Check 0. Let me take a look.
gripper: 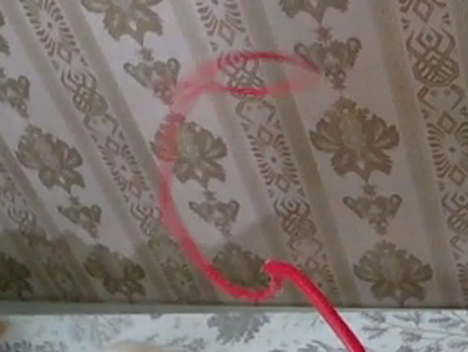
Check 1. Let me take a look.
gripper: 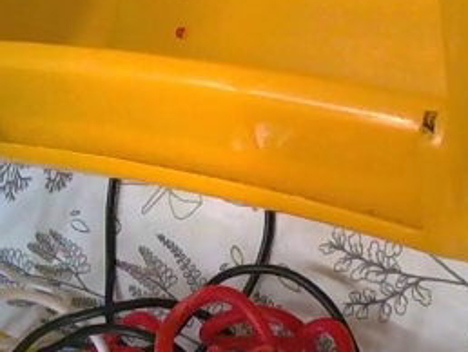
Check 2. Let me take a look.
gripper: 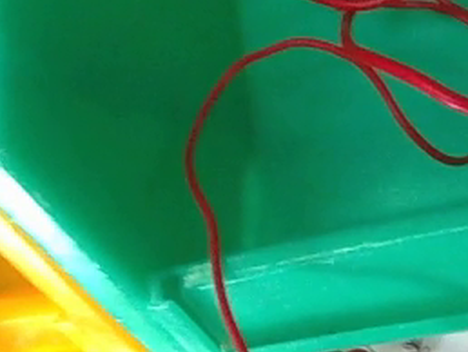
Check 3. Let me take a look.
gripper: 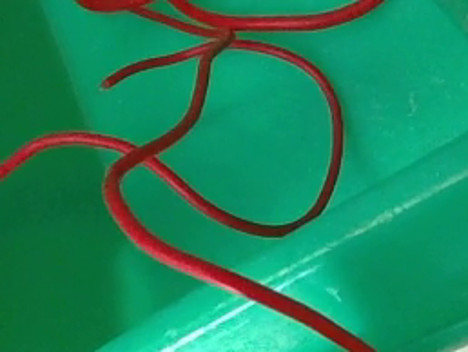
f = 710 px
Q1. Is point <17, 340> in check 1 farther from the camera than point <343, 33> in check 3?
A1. yes

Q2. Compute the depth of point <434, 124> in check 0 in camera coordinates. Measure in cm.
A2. 48.1 centimetres

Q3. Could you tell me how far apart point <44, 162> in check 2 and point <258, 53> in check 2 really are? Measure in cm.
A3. 7.3 centimetres

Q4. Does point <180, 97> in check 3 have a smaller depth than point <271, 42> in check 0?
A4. yes

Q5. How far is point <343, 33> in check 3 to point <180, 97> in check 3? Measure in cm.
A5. 4.0 centimetres

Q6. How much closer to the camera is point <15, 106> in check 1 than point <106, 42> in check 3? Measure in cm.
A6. 2.5 centimetres

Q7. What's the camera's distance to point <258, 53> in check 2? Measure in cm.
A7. 18.0 centimetres

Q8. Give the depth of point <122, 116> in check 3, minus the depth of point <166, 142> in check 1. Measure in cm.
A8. 3.5 centimetres

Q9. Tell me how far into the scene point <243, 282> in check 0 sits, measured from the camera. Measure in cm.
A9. 66.4 centimetres

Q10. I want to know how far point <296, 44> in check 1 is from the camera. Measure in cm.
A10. 14.7 centimetres

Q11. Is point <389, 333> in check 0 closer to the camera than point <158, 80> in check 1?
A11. no

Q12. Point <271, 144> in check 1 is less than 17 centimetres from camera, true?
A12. yes

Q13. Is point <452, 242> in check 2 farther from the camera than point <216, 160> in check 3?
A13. no

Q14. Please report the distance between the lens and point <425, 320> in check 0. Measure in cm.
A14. 56.1 centimetres

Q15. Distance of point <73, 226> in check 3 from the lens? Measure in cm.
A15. 15.0 centimetres

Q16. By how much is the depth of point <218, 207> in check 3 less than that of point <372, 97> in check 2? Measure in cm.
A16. 2.3 centimetres

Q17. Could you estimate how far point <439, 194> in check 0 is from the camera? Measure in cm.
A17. 51.8 centimetres

